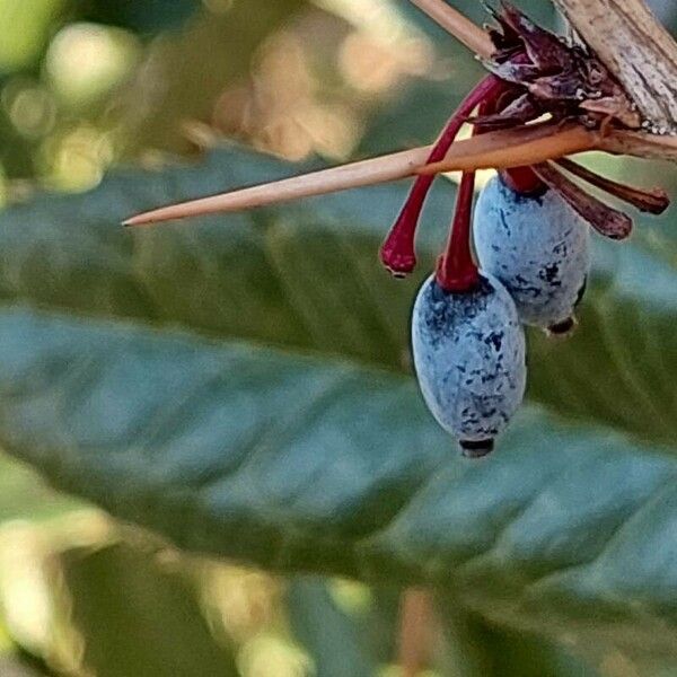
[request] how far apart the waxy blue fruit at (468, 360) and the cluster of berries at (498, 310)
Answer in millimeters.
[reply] Around 3 mm.
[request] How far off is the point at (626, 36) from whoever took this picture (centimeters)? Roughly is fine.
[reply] The point at (626, 36) sits about 9 cm away.
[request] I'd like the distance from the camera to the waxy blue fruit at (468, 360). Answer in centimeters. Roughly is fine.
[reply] 11 cm.
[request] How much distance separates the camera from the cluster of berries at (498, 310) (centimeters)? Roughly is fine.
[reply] 11 cm or so.
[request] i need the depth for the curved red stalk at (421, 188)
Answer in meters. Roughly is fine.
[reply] It's about 0.10 m away.
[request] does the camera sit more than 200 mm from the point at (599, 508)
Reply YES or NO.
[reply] NO
